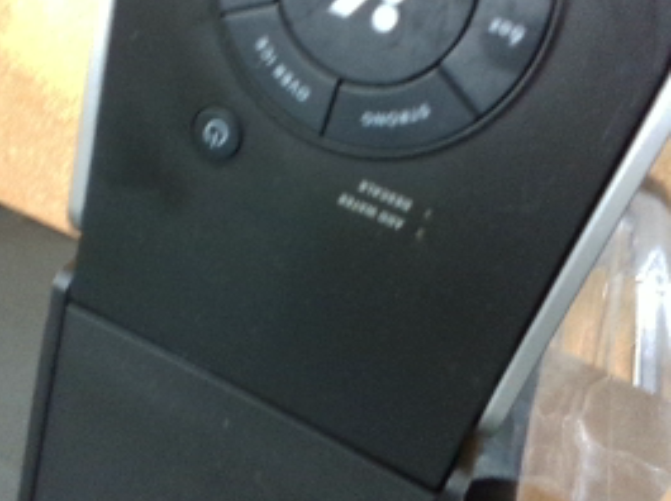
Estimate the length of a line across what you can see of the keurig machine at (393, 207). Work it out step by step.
Physical size ≈ 12.9 cm
Endpoints: (72, 207), (624, 207)
Size in pixels = 624 − 72 = 552 px
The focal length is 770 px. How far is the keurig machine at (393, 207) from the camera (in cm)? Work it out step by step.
Distance from the camera = focal length × physical size ÷ size in pixels = 770 × 12.9 ÷ 552 = 18.0 cm
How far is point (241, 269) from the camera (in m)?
0.185
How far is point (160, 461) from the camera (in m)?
0.222
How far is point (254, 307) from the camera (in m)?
0.188
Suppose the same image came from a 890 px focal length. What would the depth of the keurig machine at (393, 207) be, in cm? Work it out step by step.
Distance from the camera = focal length × physical size ÷ size in pixels = 890 × 12.9 ÷ 552 = 20.8 cm
